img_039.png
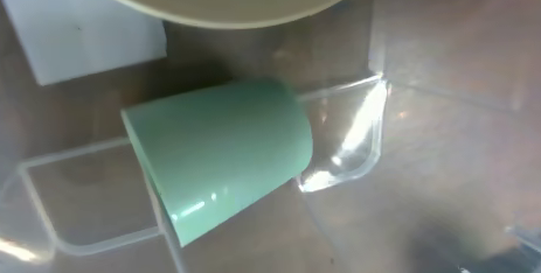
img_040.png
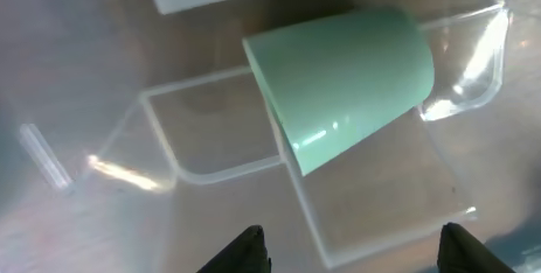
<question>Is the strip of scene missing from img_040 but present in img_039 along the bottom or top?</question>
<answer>top</answer>
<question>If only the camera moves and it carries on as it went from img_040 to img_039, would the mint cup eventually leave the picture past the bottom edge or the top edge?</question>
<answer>the bottom edge</answer>
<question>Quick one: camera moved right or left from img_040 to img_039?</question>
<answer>right</answer>
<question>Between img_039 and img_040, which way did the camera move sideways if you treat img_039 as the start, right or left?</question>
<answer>left</answer>
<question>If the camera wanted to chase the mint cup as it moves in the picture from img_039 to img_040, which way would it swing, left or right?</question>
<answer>right</answer>
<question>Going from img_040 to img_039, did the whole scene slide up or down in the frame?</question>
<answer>down</answer>
